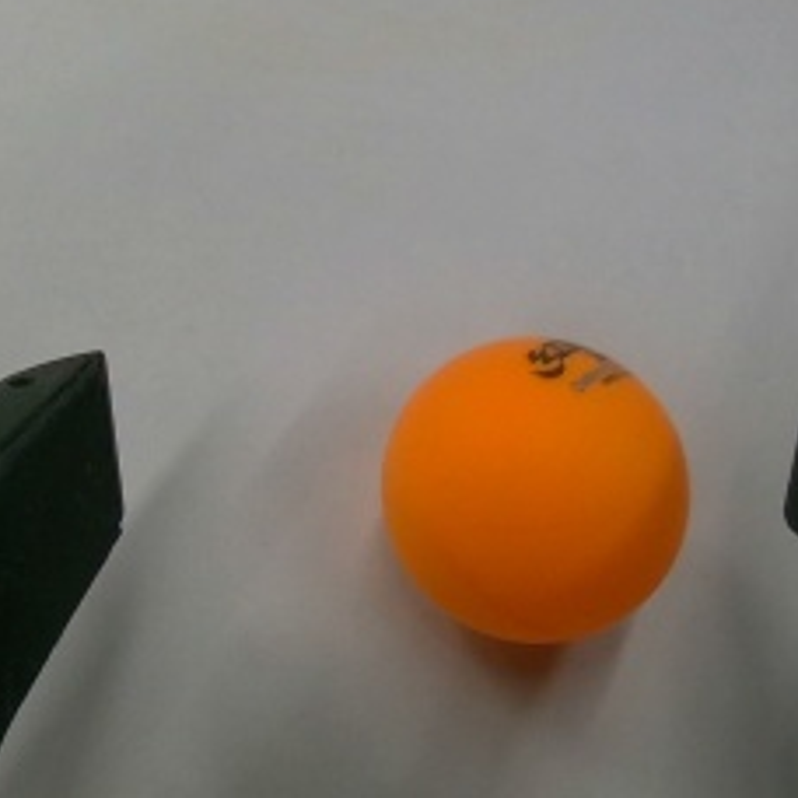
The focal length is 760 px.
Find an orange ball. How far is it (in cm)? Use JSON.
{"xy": [540, 484], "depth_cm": 8.7}
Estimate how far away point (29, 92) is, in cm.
15.3
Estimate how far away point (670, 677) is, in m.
0.112
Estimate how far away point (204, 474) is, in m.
0.118
